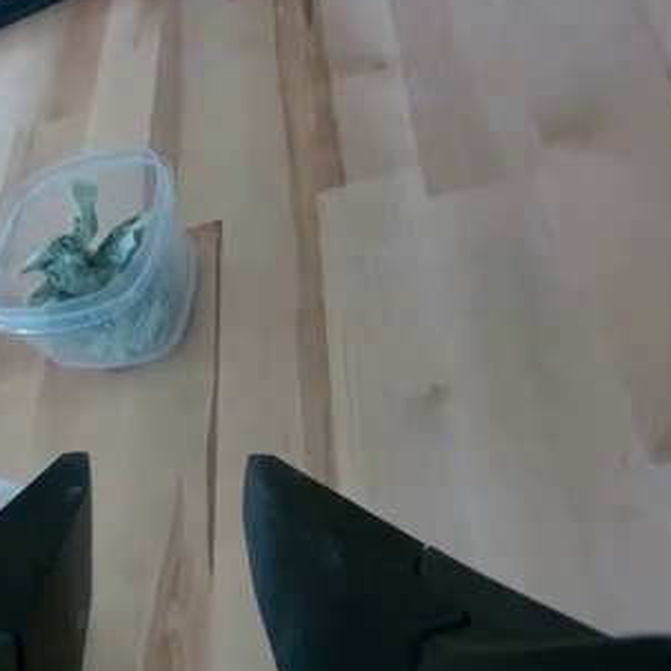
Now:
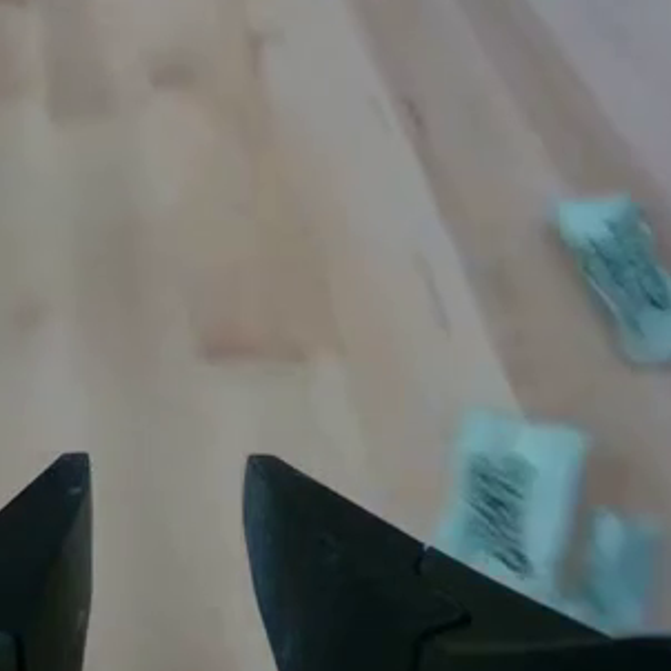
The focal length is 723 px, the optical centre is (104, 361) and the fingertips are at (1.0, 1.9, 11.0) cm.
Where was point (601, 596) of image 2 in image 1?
out of view
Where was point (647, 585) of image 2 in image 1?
out of view
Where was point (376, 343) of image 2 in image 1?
out of view
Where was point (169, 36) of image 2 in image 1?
[564, 85]
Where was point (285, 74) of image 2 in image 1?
out of view
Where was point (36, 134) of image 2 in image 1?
[416, 206]
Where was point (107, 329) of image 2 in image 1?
[524, 415]
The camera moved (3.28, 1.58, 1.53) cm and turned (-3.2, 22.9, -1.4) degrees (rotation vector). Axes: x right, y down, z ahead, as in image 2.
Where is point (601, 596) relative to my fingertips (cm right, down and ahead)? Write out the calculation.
Same point in image 1: out of view, so can't triangulate
Estimated depth ~ 17.5 cm
Right of the camera ~ 12.2 cm
Down from the camera ~ 5.8 cm
From the fingertips = (right, down, depth) - fingertips = (12.2, 5.8, 17.5) - (1.0, 1.9, 11.0) = (11.2, 3.9, 6.5) cm
Between the fingers? no
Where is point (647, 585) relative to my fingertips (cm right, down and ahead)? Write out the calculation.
Same point in image 1: out of view, so can't triangulate
Estimated depth ~ 17.9 cm
Right of the camera ~ 13.7 cm
Down from the camera ~ 5.6 cm
From the fingertips = (right, down, depth) - fingertips = (13.7, 5.6, 17.9) - (1.0, 1.9, 11.0) = (12.7, 3.7, 6.9) cm
Between the fingers? no
